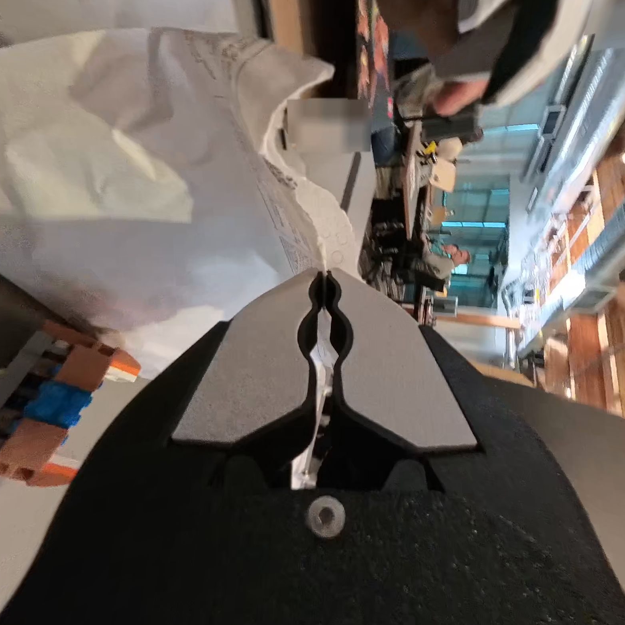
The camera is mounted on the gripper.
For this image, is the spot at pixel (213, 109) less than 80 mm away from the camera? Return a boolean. false
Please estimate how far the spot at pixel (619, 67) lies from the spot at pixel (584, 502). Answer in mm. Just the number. 5604
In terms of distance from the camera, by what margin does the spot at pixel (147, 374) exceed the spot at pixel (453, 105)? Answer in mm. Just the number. 42
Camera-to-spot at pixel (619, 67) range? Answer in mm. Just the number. 3560
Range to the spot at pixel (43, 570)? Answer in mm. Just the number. 51
